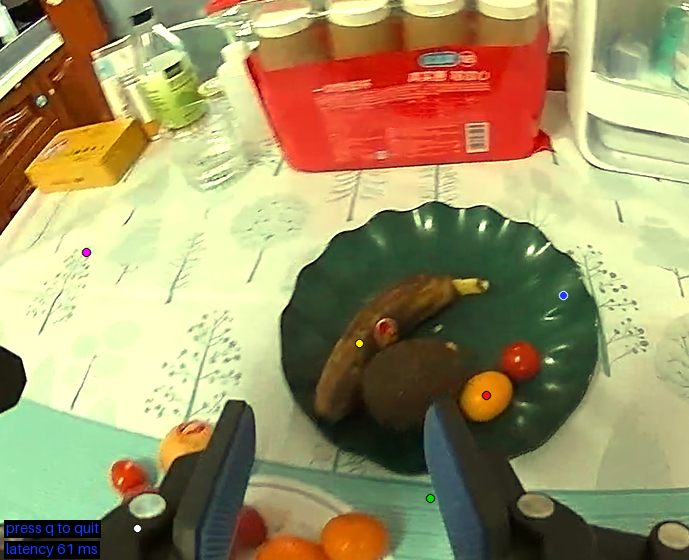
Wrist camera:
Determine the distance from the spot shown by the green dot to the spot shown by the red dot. 79 millimetres
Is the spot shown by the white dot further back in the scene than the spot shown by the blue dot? nope
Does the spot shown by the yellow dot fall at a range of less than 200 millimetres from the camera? nope
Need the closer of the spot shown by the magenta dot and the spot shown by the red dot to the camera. the spot shown by the red dot
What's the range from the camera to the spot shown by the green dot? 297 millimetres
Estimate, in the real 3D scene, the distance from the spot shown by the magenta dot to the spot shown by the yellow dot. 387 millimetres
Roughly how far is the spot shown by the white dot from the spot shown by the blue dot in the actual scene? 354 millimetres
